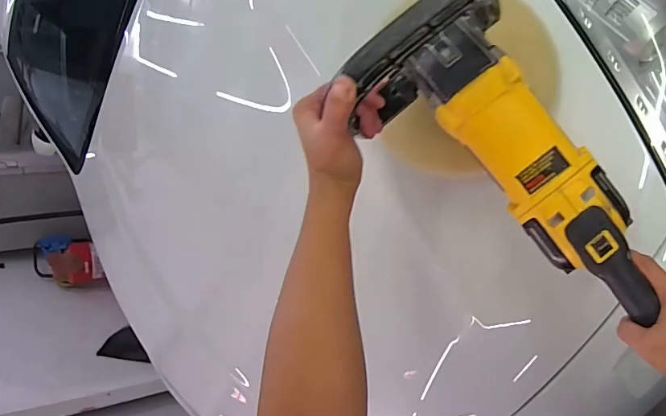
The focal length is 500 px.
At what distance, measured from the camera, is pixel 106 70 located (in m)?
1.273

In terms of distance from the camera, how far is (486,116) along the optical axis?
1.326ft

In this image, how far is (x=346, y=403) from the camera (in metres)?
0.316

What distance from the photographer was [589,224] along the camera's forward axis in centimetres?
37.2

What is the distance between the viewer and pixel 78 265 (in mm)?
2988

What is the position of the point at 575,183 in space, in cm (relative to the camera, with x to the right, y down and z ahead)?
(20.2, -2.2, 38.0)

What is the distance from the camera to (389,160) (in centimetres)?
60.0

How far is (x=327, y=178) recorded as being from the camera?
42.5 centimetres

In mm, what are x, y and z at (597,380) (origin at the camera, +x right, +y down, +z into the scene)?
(392, 270, 644)

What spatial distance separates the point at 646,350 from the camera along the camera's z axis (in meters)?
0.357

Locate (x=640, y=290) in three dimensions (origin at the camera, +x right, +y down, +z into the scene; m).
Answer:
(0.267, 0.074, 0.369)

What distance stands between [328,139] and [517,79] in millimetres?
169

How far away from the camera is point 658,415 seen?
99.4cm
